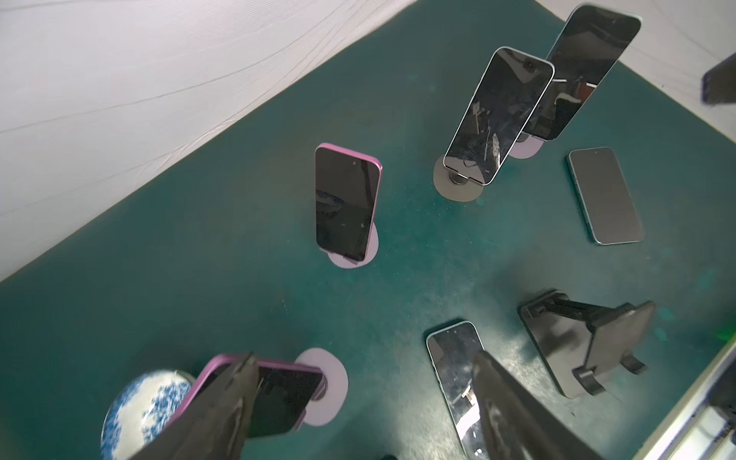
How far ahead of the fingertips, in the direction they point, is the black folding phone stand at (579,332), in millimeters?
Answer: 183 mm
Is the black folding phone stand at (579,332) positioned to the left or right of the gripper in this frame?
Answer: right
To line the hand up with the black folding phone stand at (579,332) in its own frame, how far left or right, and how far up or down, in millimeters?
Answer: 289 mm right, 192 mm down
